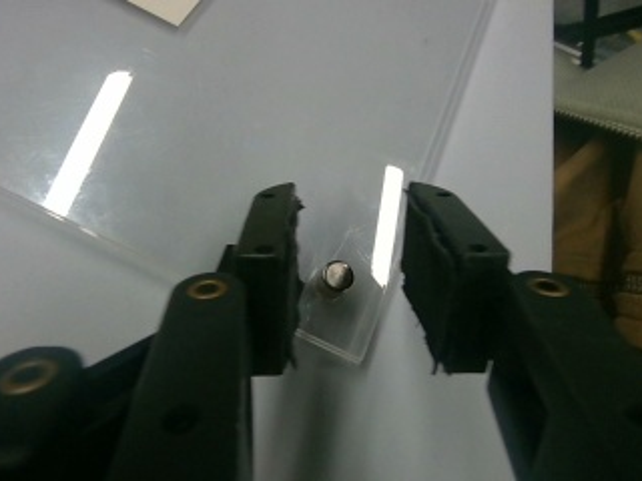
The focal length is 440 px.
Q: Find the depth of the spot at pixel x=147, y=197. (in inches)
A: I'd estimate 4.5 inches.
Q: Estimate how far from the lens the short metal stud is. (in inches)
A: 4.5 inches from the camera.
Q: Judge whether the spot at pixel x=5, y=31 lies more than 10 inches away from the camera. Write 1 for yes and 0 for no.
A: 0
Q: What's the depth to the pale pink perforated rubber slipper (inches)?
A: There isn't a pale pink perforated rubber slipper in this view.
